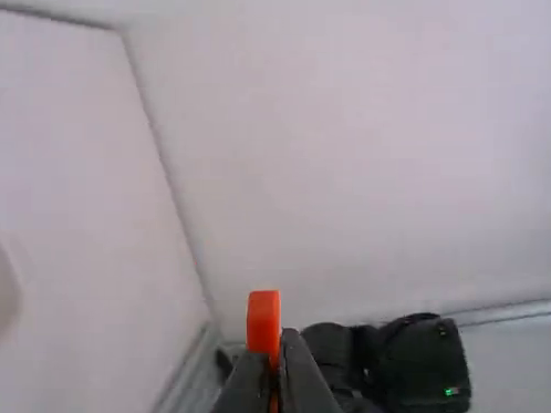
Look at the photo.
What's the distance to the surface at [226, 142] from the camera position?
93.8 centimetres
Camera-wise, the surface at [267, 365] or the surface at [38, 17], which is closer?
the surface at [267, 365]
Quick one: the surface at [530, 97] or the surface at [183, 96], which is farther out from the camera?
the surface at [183, 96]
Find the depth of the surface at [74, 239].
65.5 centimetres
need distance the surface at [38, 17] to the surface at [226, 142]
41.1 centimetres
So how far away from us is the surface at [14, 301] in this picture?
48.9 centimetres
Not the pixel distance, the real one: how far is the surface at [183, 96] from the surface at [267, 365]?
91.4 centimetres
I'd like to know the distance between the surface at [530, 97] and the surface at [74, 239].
83.9 centimetres
